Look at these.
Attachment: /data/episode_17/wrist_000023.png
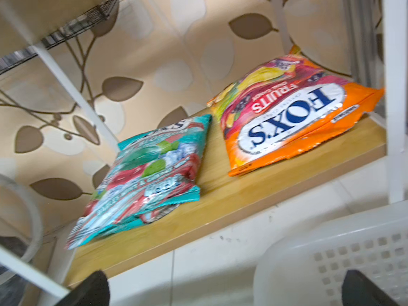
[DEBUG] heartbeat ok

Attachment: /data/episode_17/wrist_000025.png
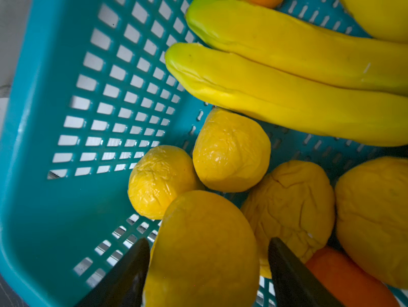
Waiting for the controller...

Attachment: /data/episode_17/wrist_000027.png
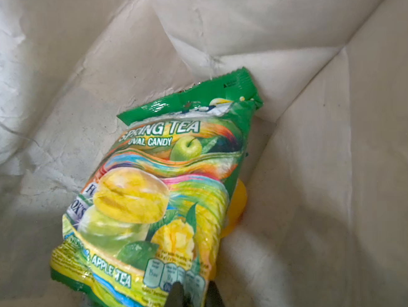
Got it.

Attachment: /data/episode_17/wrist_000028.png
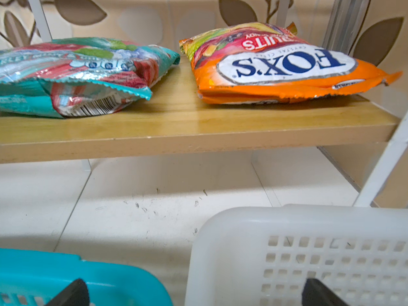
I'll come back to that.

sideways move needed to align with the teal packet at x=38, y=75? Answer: 8.0 cm left.
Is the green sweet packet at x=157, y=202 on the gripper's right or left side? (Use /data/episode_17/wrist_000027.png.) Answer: Left.
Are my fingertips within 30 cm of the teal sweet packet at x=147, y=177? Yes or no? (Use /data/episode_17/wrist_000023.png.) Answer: Yes.
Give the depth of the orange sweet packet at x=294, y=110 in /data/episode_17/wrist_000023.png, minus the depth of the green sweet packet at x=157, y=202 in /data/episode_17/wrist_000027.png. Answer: 9.3 cm.
